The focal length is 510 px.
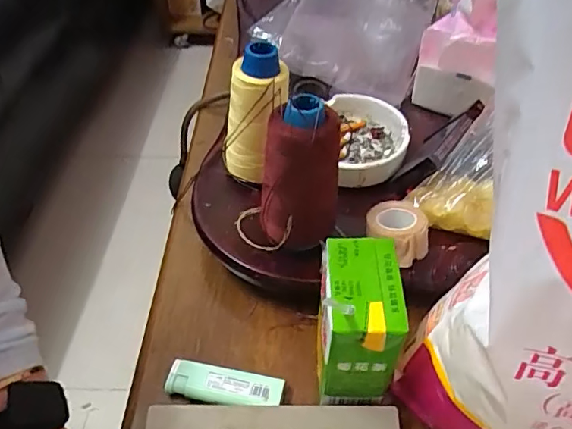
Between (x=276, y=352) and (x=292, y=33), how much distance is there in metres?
0.325

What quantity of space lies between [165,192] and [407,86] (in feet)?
3.068

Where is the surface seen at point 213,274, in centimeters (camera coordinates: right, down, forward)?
(-6.0, 5.0, 42.2)

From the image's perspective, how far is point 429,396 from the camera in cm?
32.5

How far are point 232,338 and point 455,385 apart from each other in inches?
6.84

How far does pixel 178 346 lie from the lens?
1.226ft

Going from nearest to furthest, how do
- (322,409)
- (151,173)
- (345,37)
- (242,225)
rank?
(322,409) < (242,225) < (345,37) < (151,173)

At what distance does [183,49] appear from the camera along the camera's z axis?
5.082 feet

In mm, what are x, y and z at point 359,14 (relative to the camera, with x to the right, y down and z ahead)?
(80, -218, 564)

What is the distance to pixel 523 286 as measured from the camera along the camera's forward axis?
192 mm

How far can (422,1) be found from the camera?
567 millimetres

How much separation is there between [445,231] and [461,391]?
0.516ft

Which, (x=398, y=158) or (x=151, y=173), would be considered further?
(x=151, y=173)

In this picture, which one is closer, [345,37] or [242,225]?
[242,225]

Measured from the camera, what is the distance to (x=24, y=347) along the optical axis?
0.283 meters

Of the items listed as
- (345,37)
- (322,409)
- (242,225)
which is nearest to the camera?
(322,409)

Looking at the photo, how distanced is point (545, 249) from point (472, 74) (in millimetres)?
313

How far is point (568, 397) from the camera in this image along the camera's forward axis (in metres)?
0.208

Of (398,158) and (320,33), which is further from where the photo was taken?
(320,33)

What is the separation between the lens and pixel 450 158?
1.309 ft

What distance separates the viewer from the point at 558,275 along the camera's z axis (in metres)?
0.186

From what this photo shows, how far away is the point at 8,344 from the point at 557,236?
271 mm

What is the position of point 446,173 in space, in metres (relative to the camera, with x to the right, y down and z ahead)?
(0.125, -0.032, 0.398)
